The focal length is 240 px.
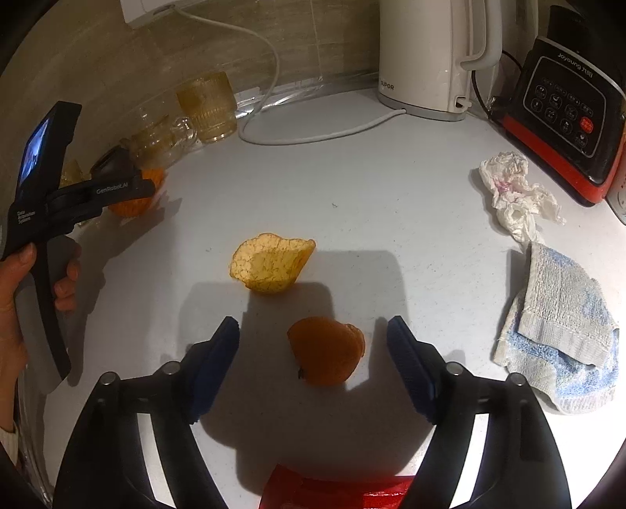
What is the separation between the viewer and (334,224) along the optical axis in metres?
0.170

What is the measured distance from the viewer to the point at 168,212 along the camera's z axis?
0.211m

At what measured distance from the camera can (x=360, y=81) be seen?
1.139ft

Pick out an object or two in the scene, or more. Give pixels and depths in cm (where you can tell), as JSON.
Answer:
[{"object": "foam net", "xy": [132, 205]}, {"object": "blue-white cloth", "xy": [560, 324]}, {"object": "red-and-black appliance", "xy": [567, 117]}, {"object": "crumpled white tissue", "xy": [512, 191], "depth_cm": 14.3}, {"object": "white kettle", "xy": [426, 59]}]

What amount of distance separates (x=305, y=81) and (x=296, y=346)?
401mm

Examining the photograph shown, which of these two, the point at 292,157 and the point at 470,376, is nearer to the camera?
the point at 470,376

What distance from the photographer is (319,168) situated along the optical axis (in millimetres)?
212

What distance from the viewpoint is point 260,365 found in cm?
12.0

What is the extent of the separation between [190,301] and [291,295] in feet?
0.234

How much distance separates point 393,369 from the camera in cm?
11.0

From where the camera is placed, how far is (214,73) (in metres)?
0.255

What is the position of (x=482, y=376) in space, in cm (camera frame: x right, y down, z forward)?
(9.4, 6.5, 9.6)

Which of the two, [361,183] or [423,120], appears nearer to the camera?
[361,183]

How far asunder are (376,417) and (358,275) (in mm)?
83

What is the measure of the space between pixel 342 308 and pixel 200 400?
90 millimetres

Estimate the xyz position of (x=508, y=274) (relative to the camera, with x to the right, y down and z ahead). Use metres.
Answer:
(0.137, 0.011, 0.127)

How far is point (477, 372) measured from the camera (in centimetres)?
9.8

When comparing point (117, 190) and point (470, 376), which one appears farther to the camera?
point (117, 190)
